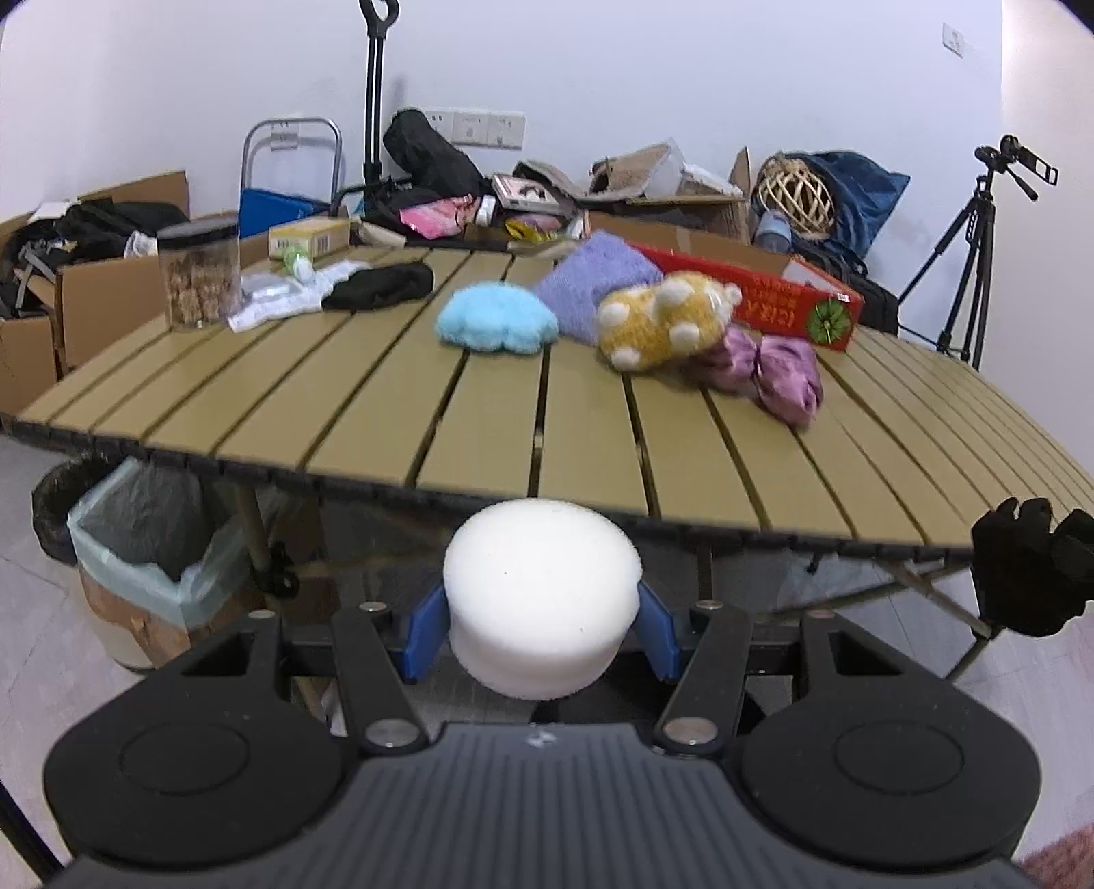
> In this image, which is closer: the counter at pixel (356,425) or the yellow spotted plush?
The counter.
> How far does the camera sit from the blue fluffy toy?
Around 37.0 cm.
> How much is the width of the blue fluffy toy?
Around 9.3 cm.
> From this vantage point, how far off is the lined trash bin?
Around 33.4 cm.
> Find which of the red box and the white foam cylinder lies farther from the camera.
The red box.
